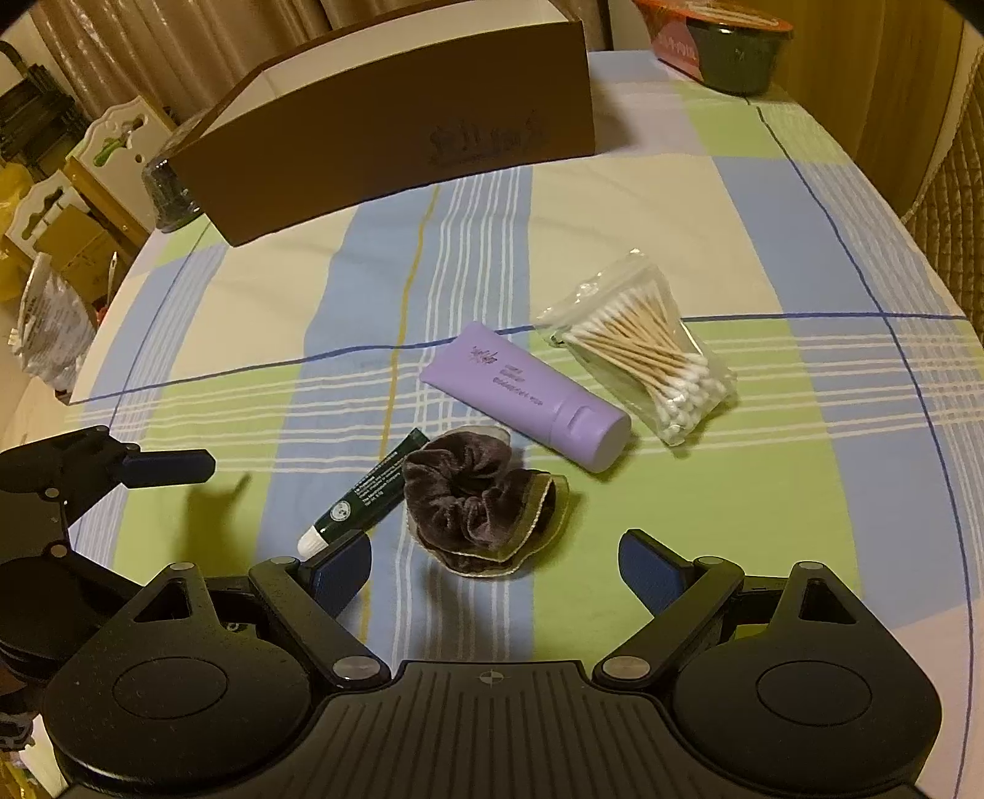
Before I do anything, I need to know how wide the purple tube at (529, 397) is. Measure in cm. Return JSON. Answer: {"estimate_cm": 3.2}
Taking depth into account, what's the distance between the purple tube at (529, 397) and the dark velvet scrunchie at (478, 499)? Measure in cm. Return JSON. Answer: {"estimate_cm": 5.0}
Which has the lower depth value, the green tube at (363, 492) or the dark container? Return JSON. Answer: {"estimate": "green tube"}
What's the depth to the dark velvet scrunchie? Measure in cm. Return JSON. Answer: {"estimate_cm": 16.7}
